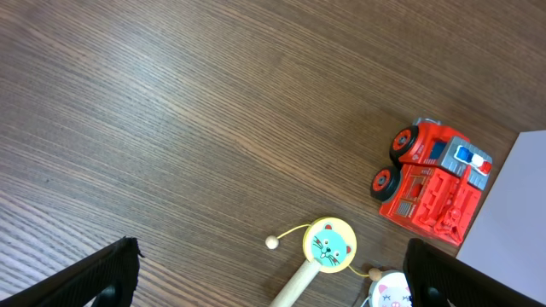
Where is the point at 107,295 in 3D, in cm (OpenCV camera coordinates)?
(-4.9, 4.2, 8.1)

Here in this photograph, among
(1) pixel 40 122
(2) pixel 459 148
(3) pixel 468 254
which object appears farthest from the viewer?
(3) pixel 468 254

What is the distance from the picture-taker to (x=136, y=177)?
24.1 centimetres

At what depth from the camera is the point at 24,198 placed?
22.9 cm

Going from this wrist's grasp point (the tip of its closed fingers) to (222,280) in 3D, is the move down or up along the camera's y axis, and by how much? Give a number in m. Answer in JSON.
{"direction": "down", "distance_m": 0.079}

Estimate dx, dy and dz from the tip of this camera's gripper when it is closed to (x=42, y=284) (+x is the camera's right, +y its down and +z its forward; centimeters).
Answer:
(-5.2, -0.4, -3.3)

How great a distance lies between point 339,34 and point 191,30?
140 mm

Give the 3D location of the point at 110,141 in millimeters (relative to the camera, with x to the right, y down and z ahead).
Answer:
(-141, -11, 239)

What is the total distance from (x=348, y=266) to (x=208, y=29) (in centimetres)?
25.8

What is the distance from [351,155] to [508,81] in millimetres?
196

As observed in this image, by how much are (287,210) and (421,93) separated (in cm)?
17.9

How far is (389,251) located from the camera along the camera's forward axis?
0.269 m

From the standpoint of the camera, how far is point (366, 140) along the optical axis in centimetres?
27.0

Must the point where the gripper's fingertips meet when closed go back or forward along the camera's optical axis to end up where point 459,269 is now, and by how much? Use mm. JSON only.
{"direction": "back", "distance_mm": 26}

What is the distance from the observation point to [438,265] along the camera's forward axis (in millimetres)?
77

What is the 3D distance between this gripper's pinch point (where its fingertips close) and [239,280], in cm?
17.6

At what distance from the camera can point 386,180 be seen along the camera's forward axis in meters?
0.244

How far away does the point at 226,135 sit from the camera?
25.2 centimetres

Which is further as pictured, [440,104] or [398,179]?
[440,104]

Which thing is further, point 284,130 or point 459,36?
point 459,36

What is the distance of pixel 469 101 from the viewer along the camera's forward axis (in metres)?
0.286

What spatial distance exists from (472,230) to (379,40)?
0.706 ft

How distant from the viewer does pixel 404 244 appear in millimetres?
271

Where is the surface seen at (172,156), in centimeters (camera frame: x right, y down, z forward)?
(-8.9, 0.2, 24.6)

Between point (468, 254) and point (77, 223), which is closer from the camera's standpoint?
point (77, 223)

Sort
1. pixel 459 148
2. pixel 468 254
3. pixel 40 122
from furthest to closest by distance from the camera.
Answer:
pixel 468 254
pixel 40 122
pixel 459 148

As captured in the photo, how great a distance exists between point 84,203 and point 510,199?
0.390 meters
